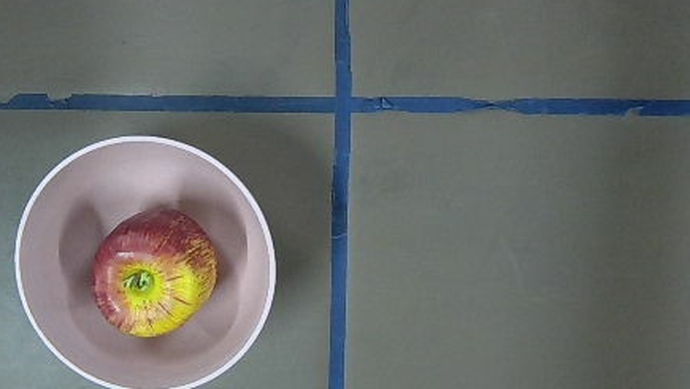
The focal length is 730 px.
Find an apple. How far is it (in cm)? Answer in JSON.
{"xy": [154, 264], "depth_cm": 40.9}
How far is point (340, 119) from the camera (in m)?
0.462
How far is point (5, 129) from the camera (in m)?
0.479
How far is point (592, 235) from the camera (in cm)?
46.1
